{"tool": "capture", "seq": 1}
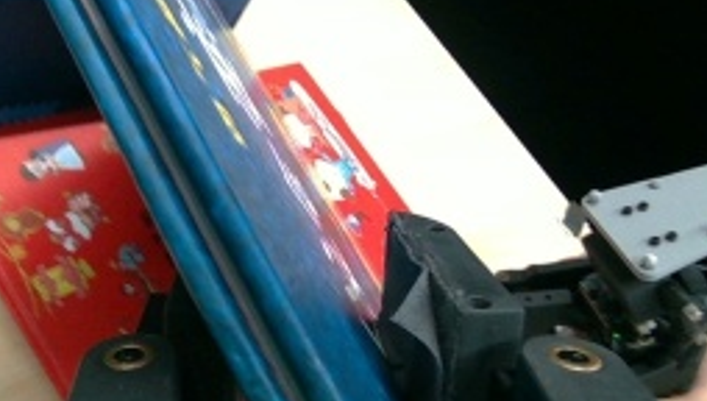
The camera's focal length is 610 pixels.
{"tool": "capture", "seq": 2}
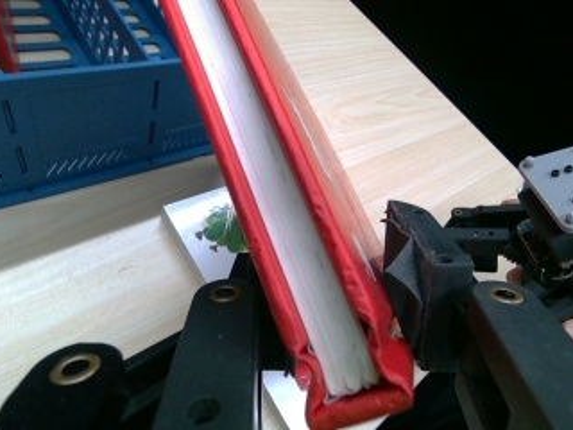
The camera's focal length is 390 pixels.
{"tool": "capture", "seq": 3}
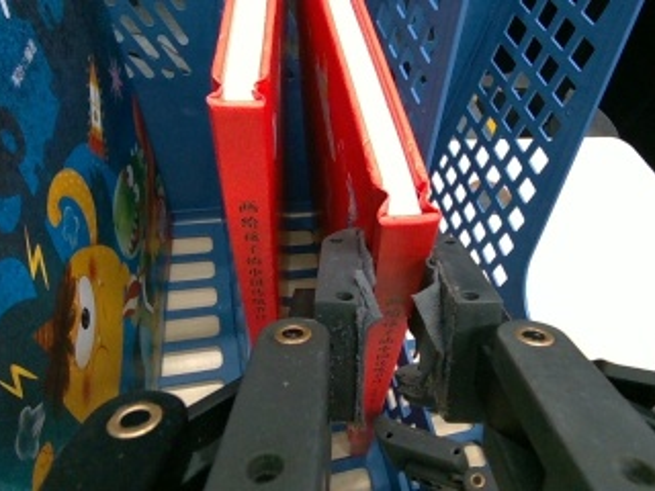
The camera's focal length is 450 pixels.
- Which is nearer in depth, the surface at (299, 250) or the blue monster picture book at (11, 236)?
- Of the surface at (299, 250) and the blue monster picture book at (11, 236), nearest the camera position is the blue monster picture book at (11, 236).
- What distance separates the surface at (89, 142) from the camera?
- Relative to the camera, the surface at (89, 142) sits at a depth of 7.6 inches.
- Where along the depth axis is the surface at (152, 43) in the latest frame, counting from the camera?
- The camera is separated from the surface at (152, 43) in the latest frame by 9.6 inches.
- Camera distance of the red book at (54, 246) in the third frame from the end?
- The red book at (54, 246) in the third frame from the end appears at a camera distance of 9.3 inches.
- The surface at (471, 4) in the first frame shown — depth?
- The surface at (471, 4) in the first frame shown appears at a camera distance of 52.4 inches.
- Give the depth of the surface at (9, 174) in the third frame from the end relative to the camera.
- The surface at (9, 174) in the third frame from the end appears at a camera distance of 9.5 inches.
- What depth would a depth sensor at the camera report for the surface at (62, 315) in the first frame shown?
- The estimated depth of the surface at (62, 315) in the first frame shown from the camera is 8.8 inches.
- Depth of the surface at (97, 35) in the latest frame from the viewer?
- The surface at (97, 35) in the latest frame has a depth from the camera of 8.2 inches.
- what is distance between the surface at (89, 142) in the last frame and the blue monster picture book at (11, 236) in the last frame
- The 3D distance between the surface at (89, 142) in the last frame and the blue monster picture book at (11, 236) in the last frame comes to 2.9 inches.
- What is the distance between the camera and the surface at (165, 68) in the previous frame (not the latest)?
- The photo places the surface at (165, 68) in the previous frame (not the latest) at a depth of 9.8 inches.
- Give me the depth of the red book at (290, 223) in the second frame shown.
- Looking through the camera, the red book at (290, 223) in the second frame shown is about 3.0 inches away.
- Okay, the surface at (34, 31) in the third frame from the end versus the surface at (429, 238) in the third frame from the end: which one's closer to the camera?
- From the camera's viewpoint, the closer of the surface at (34, 31) in the third frame from the end and the surface at (429, 238) in the third frame from the end is the surface at (429, 238) in the third frame from the end.
